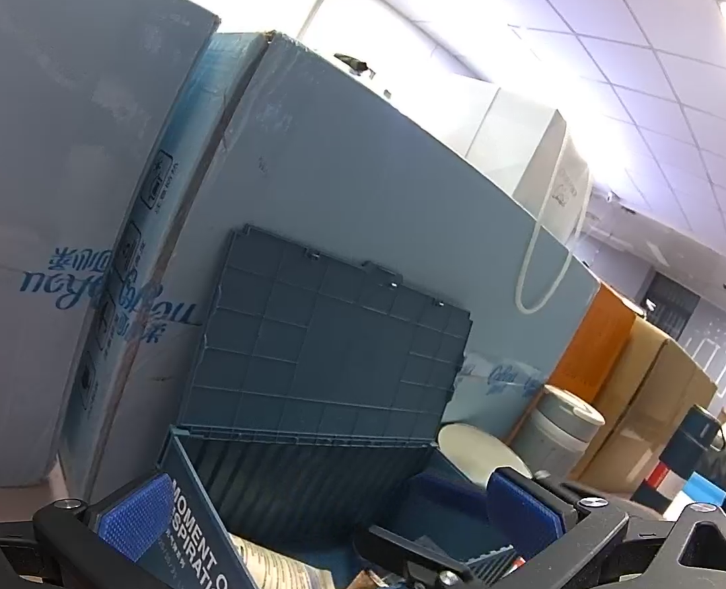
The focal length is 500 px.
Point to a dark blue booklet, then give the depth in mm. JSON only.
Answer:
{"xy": [203, 547], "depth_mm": 179}

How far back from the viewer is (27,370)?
0.20 m

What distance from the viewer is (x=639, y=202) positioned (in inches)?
203.71

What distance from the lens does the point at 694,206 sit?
164.93 inches

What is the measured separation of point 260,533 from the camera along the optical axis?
27.9cm

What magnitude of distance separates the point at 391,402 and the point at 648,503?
58.9cm

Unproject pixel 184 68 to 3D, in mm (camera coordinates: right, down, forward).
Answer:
(-76, -101, 194)

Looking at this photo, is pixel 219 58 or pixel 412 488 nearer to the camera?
pixel 219 58

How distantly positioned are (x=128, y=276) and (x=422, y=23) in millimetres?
4398

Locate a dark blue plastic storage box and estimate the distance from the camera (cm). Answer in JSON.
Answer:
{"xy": [304, 487], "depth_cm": 28.7}

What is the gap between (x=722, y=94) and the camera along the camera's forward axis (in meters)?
2.25

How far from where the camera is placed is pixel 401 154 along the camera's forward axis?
26.0 centimetres

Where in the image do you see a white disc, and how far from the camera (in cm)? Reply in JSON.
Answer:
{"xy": [479, 453], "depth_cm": 41.8}

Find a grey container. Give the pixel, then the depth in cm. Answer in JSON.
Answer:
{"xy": [566, 433], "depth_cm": 49.5}

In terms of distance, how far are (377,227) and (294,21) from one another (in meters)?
3.88

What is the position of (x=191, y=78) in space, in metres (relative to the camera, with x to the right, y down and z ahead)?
(-0.074, -0.099, 0.202)

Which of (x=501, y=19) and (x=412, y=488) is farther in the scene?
(x=501, y=19)

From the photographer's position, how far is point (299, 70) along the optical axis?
20.4 cm

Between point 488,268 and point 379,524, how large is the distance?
8.16 inches

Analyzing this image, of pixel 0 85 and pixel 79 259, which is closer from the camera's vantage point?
pixel 0 85

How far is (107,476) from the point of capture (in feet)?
0.76
